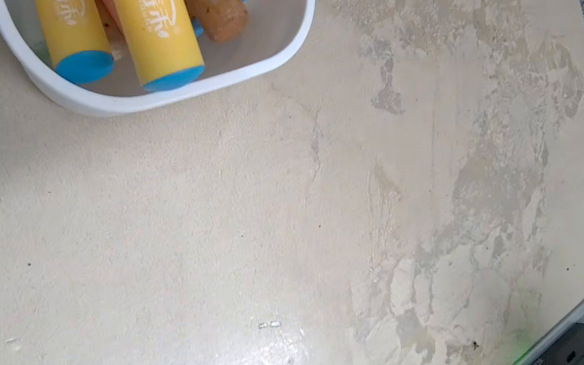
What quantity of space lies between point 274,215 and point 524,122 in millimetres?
293

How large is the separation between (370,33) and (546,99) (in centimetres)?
23.0

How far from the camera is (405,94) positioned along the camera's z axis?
385mm

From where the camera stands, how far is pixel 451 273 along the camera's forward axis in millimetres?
390

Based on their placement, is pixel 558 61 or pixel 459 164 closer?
pixel 459 164

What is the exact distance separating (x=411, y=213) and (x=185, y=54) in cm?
24.6

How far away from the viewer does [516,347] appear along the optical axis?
0.42m

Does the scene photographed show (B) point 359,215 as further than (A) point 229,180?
Yes

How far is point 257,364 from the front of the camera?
0.948 ft

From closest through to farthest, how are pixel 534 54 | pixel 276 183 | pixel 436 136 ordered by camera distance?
pixel 276 183, pixel 436 136, pixel 534 54

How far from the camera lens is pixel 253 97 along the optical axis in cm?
31.1

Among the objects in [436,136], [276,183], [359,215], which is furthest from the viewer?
[436,136]

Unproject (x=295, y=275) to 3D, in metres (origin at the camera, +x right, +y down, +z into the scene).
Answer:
(0.001, 0.060, 0.311)

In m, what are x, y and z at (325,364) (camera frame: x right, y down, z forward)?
(0.022, 0.121, 0.315)

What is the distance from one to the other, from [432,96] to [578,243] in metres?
0.24

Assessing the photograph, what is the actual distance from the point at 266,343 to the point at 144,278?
0.09 metres

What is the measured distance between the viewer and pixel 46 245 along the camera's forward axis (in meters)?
0.23

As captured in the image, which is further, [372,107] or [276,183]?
[372,107]

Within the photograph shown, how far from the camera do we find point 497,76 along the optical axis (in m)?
0.45

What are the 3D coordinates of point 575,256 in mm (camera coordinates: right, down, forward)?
(291, 73, 487)

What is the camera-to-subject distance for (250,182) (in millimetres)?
302

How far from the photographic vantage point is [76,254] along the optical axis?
0.789 feet

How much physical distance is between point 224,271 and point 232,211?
0.04m
